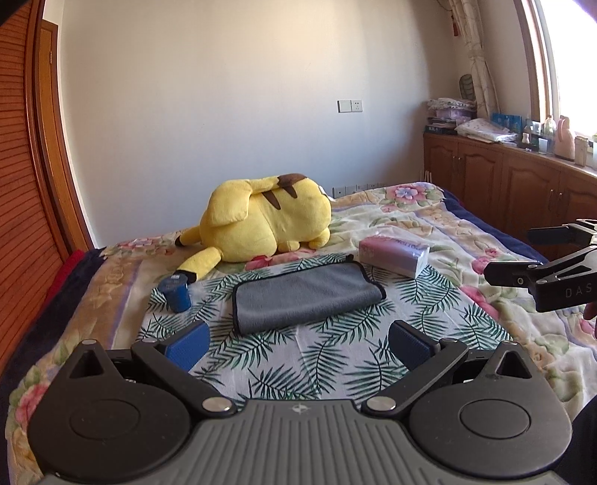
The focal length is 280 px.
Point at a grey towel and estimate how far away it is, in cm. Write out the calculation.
Position in the image: (312, 295)
Edges: (233, 312), (373, 282)
Size in pixels = sqrt((373 - 233)**2 + (312 - 282)**2) = 143 px
Actual size ~ 28.9 cm
Distance = focal length * actual size / size in pixels = 280 * 28.9 / 143 = 56.6 cm
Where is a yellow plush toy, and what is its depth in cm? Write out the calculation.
Position in the image: (249, 219)
Edges: (238, 180), (258, 256)
Size in pixels = sqrt((258 - 238)**2 + (256 - 180)**2) = 79 px
Actual size ~ 22.2 cm
Distance = focal length * actual size / size in pixels = 280 * 22.2 / 79 = 78.7 cm
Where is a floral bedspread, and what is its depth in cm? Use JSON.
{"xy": [111, 313], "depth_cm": 55.6}
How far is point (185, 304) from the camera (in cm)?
56.1
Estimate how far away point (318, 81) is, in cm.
150.4
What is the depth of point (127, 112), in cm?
130.9
